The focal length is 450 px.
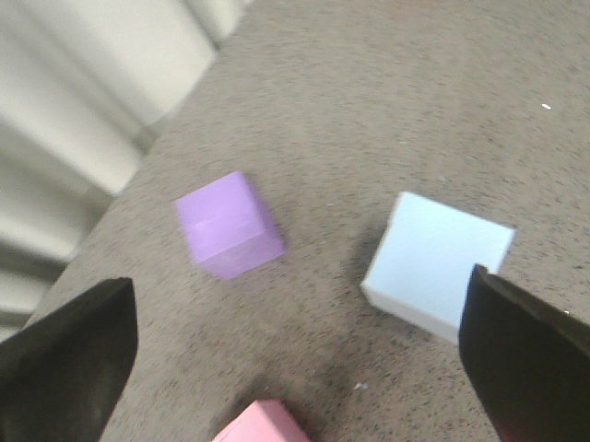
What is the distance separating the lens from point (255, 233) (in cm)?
33.3

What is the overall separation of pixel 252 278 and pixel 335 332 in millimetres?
83

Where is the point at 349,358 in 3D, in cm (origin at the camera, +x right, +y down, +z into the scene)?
(4.1, 11.9, 34.0)

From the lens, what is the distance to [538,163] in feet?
1.187

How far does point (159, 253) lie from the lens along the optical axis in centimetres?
41.3

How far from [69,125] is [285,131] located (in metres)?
0.187

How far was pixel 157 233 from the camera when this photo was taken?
0.422m

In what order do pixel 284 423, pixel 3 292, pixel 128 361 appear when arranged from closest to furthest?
1. pixel 128 361
2. pixel 284 423
3. pixel 3 292

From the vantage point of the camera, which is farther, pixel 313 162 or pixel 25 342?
pixel 313 162

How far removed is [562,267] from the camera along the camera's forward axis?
329 mm

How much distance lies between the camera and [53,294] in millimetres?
425

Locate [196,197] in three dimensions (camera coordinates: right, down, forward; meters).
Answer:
(-0.078, -0.002, 0.356)

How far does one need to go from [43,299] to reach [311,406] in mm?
269

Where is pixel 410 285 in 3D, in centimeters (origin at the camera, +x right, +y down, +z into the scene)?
(5.9, 4.4, 23.4)

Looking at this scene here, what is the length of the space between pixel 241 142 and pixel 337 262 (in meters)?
0.156

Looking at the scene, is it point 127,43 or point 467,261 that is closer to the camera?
point 467,261

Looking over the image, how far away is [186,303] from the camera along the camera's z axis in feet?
1.275

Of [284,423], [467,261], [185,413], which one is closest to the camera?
[467,261]

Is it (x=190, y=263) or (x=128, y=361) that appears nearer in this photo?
(x=128, y=361)

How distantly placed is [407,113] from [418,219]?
0.618ft

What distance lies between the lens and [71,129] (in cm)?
38.6

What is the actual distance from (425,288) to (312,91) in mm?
266

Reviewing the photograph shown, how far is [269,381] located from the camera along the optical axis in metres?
0.348
